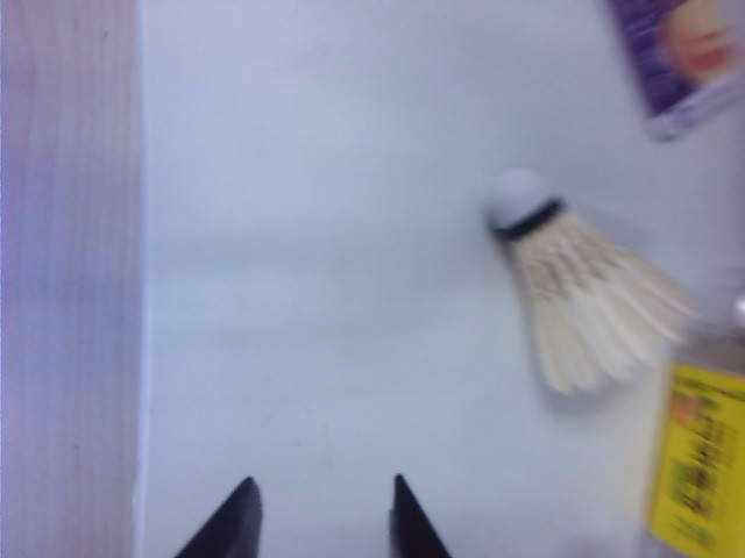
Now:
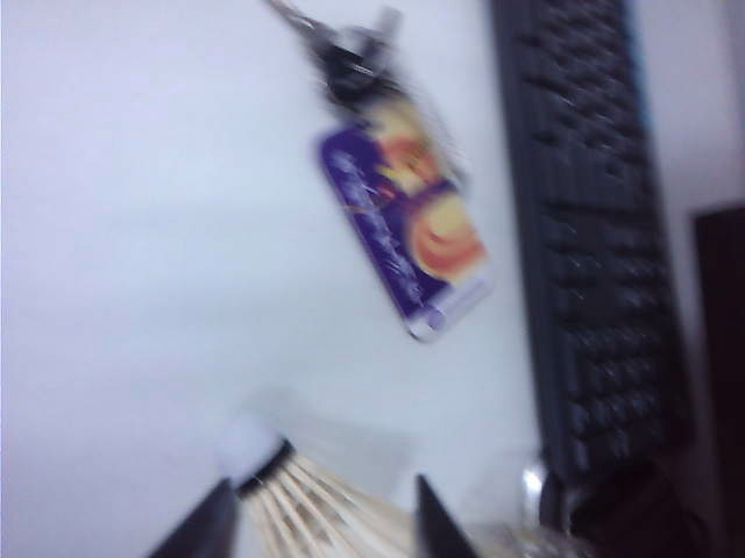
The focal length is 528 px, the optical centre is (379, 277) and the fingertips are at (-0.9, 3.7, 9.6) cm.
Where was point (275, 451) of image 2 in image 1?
[547, 204]
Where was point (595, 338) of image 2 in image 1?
out of view
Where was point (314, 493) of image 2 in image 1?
[581, 248]
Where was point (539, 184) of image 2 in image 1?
out of view
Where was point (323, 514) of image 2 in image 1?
[588, 267]
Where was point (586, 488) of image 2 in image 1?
out of view
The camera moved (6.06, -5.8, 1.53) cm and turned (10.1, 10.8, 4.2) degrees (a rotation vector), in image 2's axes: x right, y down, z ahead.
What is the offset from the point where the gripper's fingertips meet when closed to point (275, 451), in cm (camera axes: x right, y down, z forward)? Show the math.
Match in image 1: (547, 204)
Lens distortion: small
With the camera's turn undone = (547, 204) rotated by (-10.1, -10.8, -4.2) degrees = (439, 291)
Parallax in x = 439 − 275 = 164 px
Pixels from centre = 439 − 379 = 60 px
Depth = (focal length × move right − pixels from centre × move ahead) / parallax = (528 × 6.06 − 60 × 1.53) / 164 = (3199.68 − 91.8) / 164 = 3107.88 / 164 = 19.0 cm
Right of the camera = (x − centre x) × depth / focal length = (275 − 379) × 19.0 / 528 = -3.7 cm
Down from the camera = (y − centre y) × depth / focal length = (451 − 277) × 19.0 / 528 = 6.3 cm
Offset = (right, down, depth) − fingertips = (-3.7, 6.3, 19.0) − (-0.9, 3.7, 9.6) = (-2.8, 2.6, 9.4) cm
Between the fingers? no
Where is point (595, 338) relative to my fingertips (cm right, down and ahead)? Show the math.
Match in image 1: out of view, so can't triangulate
Estimated depth ≈ 30.2 cm
Right of the camera = (x − centre x) × depth / focal length = (595 − 379) × 30.2 / 528 = 12.4 cm
Down from the camera = (y − centre y) × depth / focal length = (338 − 277) × 30.2 / 528 = 3.5 cm
Offset = (right, down, depth) − fingertips = (12.4, 3.5, 30.2) − (-0.9, 3.7, 9.6) = (13.3, -0.2, 20.6) cm
Between the fingers? no
